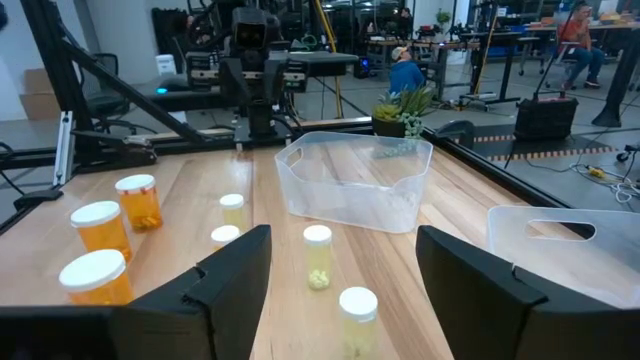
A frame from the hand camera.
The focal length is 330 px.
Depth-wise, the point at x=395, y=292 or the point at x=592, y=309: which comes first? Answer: point at x=592, y=309
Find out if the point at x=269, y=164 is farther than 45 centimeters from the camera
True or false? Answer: true
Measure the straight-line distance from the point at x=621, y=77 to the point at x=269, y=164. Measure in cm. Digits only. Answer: 495.8
